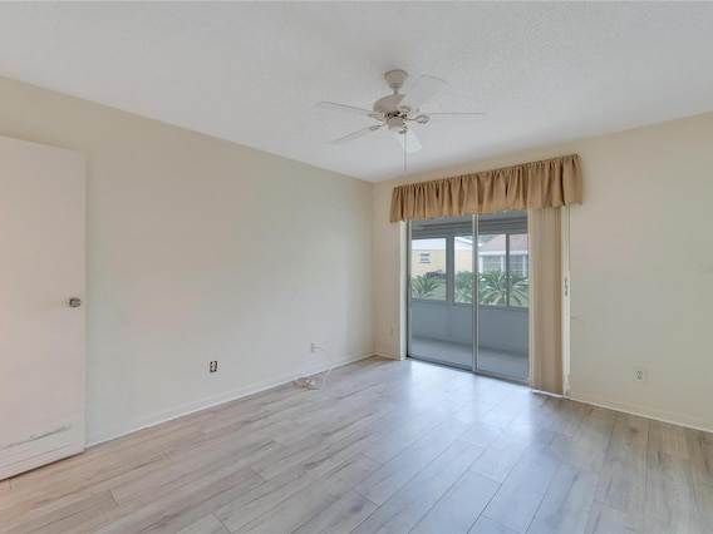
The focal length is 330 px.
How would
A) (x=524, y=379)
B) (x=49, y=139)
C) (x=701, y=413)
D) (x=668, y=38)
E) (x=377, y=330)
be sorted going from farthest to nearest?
(x=377, y=330), (x=524, y=379), (x=701, y=413), (x=49, y=139), (x=668, y=38)

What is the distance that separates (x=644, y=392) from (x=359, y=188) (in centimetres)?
368

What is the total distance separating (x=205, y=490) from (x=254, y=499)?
0.31 m

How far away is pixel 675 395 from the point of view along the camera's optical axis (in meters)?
2.81

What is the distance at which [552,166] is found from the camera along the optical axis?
3.32 metres

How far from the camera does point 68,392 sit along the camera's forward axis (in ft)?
6.89

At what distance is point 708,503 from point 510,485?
101 cm

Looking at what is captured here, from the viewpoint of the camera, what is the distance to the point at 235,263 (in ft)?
10.3

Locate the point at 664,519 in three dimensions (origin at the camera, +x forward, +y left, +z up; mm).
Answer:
(1741, -1564, -1290)

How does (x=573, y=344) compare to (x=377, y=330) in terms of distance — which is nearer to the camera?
(x=573, y=344)

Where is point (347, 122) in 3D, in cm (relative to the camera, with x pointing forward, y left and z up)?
(269, 9, 120)

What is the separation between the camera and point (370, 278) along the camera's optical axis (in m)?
4.81

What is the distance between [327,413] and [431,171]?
3.10m

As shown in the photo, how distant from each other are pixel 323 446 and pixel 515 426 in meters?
1.56

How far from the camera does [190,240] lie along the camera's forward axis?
280cm

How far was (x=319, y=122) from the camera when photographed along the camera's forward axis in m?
2.69

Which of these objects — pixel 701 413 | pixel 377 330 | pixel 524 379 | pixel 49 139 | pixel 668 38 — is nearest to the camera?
pixel 668 38

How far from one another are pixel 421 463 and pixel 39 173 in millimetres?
3129

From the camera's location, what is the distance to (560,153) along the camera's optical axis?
10.9 ft

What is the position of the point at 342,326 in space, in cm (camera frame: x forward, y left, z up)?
(432, 21, -79)

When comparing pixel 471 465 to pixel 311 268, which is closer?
pixel 471 465

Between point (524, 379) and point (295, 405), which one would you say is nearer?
point (295, 405)

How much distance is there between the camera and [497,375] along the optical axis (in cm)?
383
